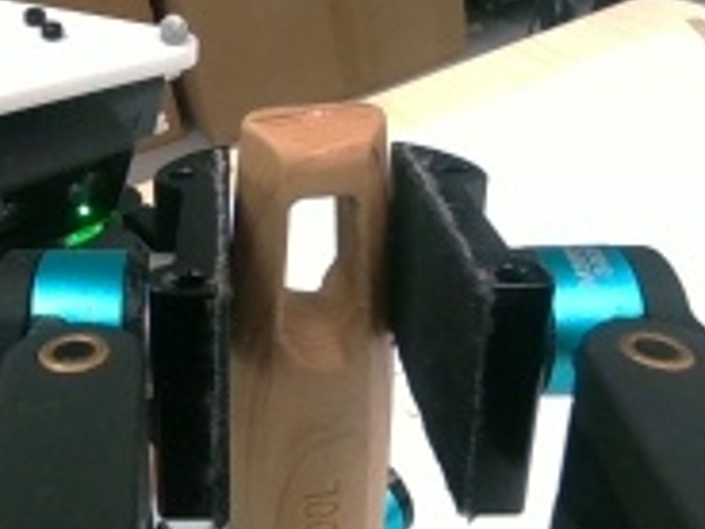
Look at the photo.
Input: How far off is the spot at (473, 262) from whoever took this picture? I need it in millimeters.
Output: 82 mm
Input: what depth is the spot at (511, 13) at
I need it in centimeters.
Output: 223.0 cm
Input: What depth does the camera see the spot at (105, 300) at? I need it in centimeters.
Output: 7.7 cm
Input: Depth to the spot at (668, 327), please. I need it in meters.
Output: 0.077 m
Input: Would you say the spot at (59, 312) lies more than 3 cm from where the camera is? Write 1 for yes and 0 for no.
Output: 1
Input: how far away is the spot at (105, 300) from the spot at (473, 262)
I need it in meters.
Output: 0.035 m
